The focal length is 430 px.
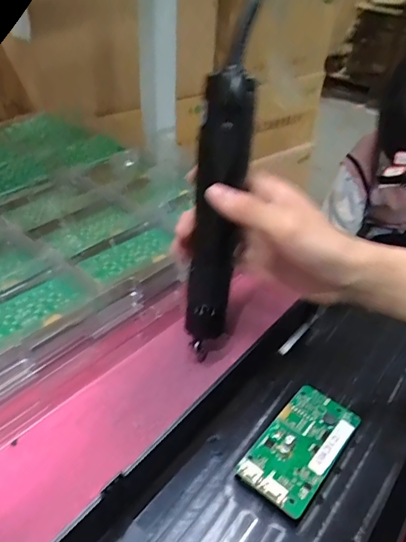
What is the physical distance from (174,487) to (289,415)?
9.7 centimetres

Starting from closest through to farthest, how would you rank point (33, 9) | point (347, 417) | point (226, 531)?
point (226, 531) < point (347, 417) < point (33, 9)

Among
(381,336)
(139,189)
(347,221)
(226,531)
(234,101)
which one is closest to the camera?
(226,531)

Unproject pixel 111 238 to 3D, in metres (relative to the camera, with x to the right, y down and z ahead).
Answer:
(-0.091, -0.033, 0.433)

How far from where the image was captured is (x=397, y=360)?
388 mm

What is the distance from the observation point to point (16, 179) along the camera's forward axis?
509 mm

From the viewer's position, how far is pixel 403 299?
12.05 inches

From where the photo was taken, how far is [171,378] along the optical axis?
0.36m

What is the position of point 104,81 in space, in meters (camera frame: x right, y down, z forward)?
(-0.228, -0.436, 1.003)

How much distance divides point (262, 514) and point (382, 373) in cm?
19.1

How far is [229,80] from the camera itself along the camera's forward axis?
27.9 cm

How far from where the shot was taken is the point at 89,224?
447 mm

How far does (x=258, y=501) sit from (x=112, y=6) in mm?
945

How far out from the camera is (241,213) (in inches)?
11.58

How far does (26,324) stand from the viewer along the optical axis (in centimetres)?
33.1

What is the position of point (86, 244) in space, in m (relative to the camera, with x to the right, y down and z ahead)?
(-0.112, -0.025, 0.417)

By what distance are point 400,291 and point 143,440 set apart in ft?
0.69

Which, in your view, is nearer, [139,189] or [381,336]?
[381,336]

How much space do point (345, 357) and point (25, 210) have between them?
1.185ft

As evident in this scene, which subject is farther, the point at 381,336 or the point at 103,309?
the point at 381,336

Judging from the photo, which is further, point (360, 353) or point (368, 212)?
point (368, 212)

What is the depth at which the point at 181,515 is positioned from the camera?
10.51 inches

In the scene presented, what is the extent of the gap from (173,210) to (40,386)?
0.22 metres
